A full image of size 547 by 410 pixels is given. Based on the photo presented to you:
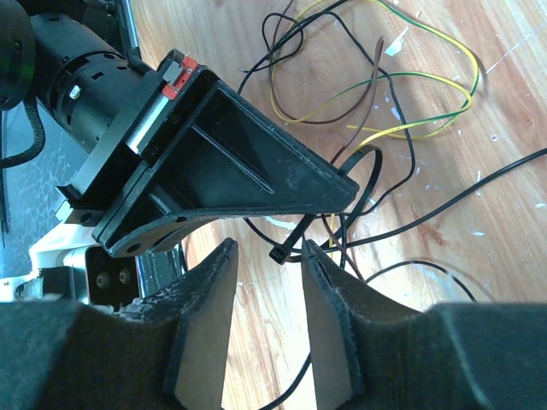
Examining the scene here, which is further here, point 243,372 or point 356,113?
point 243,372

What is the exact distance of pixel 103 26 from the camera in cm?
36.9

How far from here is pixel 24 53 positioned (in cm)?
15.8

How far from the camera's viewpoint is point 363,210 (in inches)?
8.33

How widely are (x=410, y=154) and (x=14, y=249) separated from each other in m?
0.63

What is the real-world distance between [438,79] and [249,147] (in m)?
0.12

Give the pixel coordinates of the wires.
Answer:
[367,85]

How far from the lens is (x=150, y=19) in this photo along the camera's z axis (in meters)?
0.35

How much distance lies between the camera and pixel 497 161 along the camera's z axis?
17.2 centimetres

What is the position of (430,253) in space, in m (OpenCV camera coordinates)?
(0.091, 0.029, 0.189)

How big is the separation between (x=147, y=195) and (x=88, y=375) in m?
0.13

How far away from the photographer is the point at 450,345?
3.1cm

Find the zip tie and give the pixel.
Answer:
(295, 241)

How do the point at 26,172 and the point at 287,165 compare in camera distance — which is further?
the point at 26,172

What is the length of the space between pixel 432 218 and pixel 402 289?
0.150 ft

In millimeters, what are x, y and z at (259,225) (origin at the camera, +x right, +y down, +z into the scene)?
(-9, 18, 258)

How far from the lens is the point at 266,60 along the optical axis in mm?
260

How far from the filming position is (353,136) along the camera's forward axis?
0.714 ft

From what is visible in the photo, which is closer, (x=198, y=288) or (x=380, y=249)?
(x=198, y=288)
